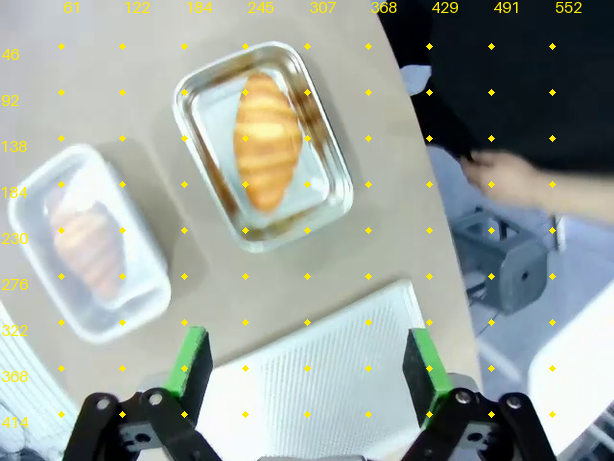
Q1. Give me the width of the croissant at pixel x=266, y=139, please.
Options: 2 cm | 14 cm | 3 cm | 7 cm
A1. 7 cm

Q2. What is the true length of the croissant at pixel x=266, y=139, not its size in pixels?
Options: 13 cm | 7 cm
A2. 13 cm

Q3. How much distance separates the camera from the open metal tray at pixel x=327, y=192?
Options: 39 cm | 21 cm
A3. 39 cm

